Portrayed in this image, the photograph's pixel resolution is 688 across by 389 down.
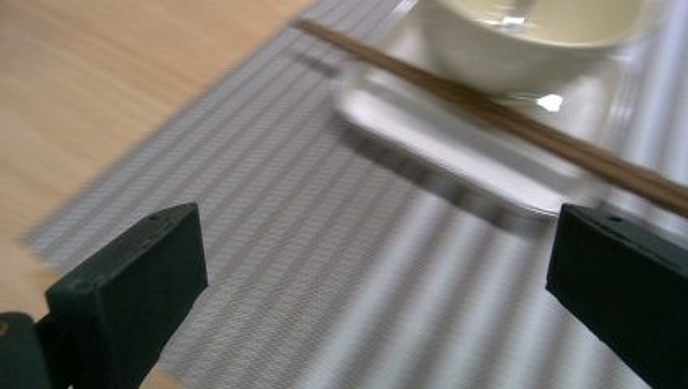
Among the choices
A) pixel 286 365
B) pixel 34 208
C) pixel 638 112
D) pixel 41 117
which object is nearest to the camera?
pixel 286 365

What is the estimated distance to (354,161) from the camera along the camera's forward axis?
7.90 inches

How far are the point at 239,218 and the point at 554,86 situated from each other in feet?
0.58

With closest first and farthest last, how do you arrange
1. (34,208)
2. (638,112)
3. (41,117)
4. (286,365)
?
(286,365) < (34,208) < (41,117) < (638,112)

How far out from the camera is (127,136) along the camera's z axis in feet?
0.67

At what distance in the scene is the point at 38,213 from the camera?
0.584 ft

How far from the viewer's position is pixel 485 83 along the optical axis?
187 millimetres

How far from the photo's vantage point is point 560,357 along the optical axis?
15.3cm

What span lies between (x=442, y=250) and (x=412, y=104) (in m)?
0.10

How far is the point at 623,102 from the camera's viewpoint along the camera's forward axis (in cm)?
23.3

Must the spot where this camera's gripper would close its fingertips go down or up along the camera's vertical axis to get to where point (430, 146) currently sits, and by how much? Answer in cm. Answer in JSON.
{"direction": "up", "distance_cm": 3.4}

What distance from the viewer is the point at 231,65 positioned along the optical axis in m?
0.24

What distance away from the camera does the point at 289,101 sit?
0.727 ft

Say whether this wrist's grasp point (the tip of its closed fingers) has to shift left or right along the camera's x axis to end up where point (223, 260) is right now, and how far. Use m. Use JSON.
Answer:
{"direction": "left", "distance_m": 0.067}

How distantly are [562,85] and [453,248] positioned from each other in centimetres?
10.4

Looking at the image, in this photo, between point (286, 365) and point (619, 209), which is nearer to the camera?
point (286, 365)

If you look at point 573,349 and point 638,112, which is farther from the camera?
point 638,112

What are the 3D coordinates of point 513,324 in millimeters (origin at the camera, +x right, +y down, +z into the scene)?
(77, 60, 159)

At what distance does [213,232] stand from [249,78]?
0.11 meters

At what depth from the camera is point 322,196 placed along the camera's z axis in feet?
0.62

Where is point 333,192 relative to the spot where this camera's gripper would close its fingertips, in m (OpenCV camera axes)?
(-0.014, -0.008, 0.078)

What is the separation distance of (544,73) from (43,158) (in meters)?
0.27

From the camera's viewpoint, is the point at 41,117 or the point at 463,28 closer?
the point at 463,28

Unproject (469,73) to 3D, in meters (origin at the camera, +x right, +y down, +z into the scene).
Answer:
(0.067, -0.064, 0.187)

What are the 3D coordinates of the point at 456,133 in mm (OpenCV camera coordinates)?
(68, -36, 211)

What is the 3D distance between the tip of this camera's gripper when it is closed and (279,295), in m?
0.07

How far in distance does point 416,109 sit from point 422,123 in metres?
0.01
